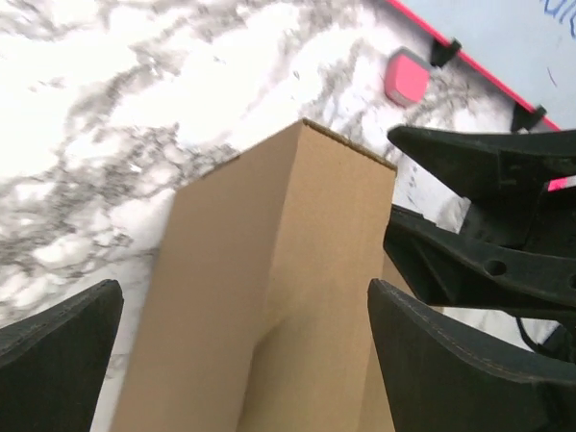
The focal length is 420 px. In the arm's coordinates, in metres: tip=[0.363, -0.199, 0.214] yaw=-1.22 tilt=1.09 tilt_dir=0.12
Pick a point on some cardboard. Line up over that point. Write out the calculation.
Cardboard: at (255, 385)
Where the gripper would land: (170, 297)
Offset right in the picture ≈ 0.012 m
Offset up in the picture ≈ -0.036 m
Picture right, in the arm's axes = (cos(yaw), sin(yaw)) = (cos(-1.22), sin(-1.22)) = (0.344, -0.939)
Picture up, in the arm's axes = (-sin(yaw), cos(yaw)) = (0.939, 0.344)
Move = offset right * picture right + offset up * picture up = 0.012 * (0.344, -0.939) + (-0.036) * (0.939, 0.344) = (-0.030, -0.024) m
Goal = tip + move = (0.363, -0.199) + (-0.030, -0.024) = (0.333, -0.223) m
Length of the move = sqrt((-0.030)^2 + (-0.024)^2) = 0.038 m
Lined up to begin with (within 0.02 m)? 0.038 >= 0.02, so no
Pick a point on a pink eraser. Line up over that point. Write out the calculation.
Pink eraser: at (408, 66)
Where the gripper would land: (170, 297)
Offset right in the picture ≈ 0.254 m
Offset up in the picture ≈ 0.246 m
Picture right, in the arm's axes = (cos(yaw), sin(yaw)) = (cos(-1.22), sin(-1.22)) = (0.344, -0.939)
Picture up, in the arm's axes = (-sin(yaw), cos(yaw)) = (0.939, 0.344)
Move = offset right * picture right + offset up * picture up = 0.254 * (0.344, -0.939) + 0.246 * (0.939, 0.344) = (0.318, -0.154) m
Goal = tip + move = (0.363, -0.199) + (0.318, -0.154) = (0.681, -0.353) m
Length of the move = sqrt(0.318^2 + (-0.154)^2) = 0.353 m
Lined up to begin with (within 0.02 m)? 0.353 >= 0.02, so no
